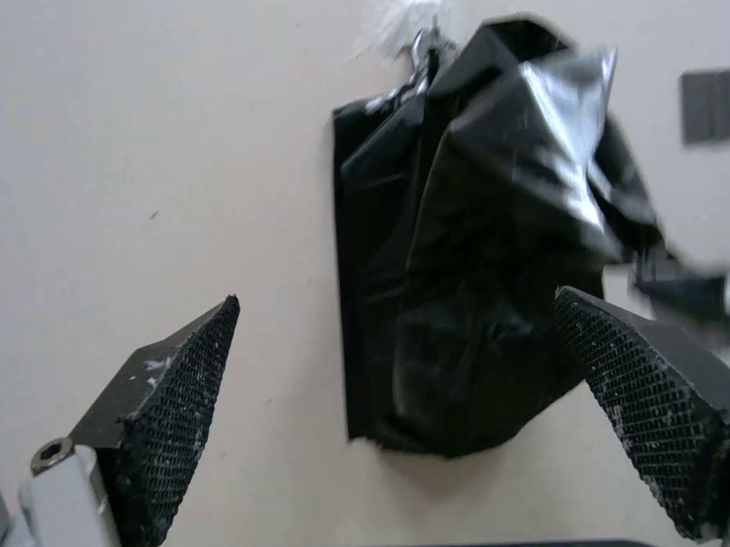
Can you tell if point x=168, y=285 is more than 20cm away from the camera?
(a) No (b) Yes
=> b
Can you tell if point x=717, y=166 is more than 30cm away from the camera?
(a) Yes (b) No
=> a
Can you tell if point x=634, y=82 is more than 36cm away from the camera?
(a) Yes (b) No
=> a
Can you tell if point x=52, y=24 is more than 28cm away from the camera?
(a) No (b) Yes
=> b
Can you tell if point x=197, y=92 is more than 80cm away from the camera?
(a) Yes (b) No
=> b
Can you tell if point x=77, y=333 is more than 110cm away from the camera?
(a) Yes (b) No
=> b
